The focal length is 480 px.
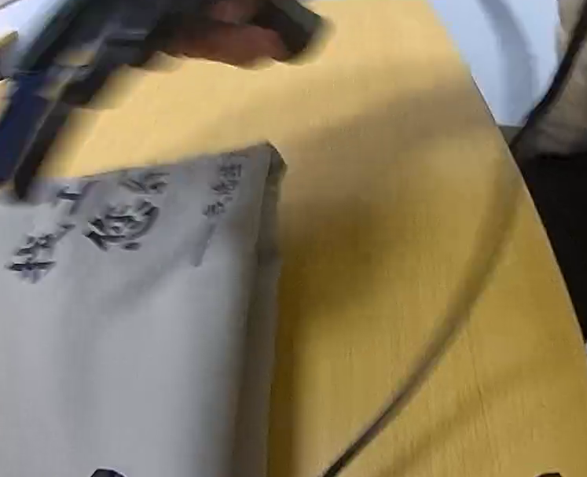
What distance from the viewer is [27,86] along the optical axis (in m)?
0.157

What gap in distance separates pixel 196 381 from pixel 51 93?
0.382 feet

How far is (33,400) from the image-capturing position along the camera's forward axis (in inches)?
6.31

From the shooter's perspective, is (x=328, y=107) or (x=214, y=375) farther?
(x=328, y=107)

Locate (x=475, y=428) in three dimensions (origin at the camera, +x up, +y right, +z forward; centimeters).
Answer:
(-6.2, 6.1, 14.2)

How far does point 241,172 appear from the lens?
214 millimetres

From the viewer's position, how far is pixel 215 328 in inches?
6.41

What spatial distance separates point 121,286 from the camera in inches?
7.27

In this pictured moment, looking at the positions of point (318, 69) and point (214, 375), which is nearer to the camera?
point (214, 375)

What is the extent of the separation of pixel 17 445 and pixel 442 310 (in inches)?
6.79

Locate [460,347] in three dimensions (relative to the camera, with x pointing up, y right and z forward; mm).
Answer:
(-38, 61, 163)

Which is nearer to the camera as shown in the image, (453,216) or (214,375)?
(214,375)

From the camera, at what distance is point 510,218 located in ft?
0.667

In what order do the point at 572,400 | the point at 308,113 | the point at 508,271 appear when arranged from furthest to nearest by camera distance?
1. the point at 308,113
2. the point at 508,271
3. the point at 572,400

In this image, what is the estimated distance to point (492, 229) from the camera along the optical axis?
200mm

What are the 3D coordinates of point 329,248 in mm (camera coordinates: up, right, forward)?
(-4, 15, 202)

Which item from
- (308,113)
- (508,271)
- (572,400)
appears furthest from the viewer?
(308,113)

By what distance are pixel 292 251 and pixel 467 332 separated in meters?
0.080

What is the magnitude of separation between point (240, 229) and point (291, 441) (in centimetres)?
8.5

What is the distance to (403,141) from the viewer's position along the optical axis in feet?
0.808

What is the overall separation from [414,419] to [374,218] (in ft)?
0.306

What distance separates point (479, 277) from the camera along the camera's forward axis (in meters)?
0.183

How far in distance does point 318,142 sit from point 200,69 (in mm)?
140
